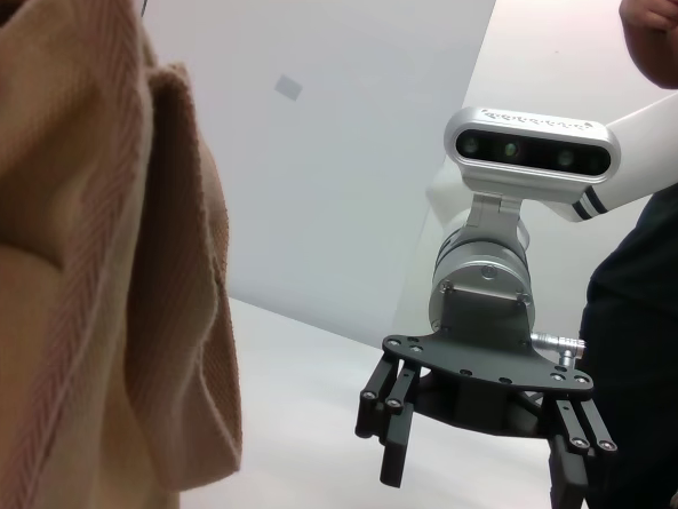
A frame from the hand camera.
how far between the spot at pixel (x=477, y=2) and the spot at pixel (x=229, y=30)
Give it in metres.
~0.331 m
Find the depth of the spot at pixel (x=278, y=62). Give it in metres.
~0.951 m
Let me know the depth of the spot at pixel (x=515, y=494). Give it in metres.
~0.574 m
Relative to the camera, is the spot at pixel (x=577, y=0) farther off than the spot at pixel (x=229, y=30)? Write 1 for yes and 0 for no.
1
What depth does the camera see the spot at pixel (x=169, y=4) at, in metres?
~0.957 m
How far would I have to move to get from the spot at pixel (x=577, y=0) to the spot at pixel (x=515, y=494) in a straight line, in metres?
~1.168 m
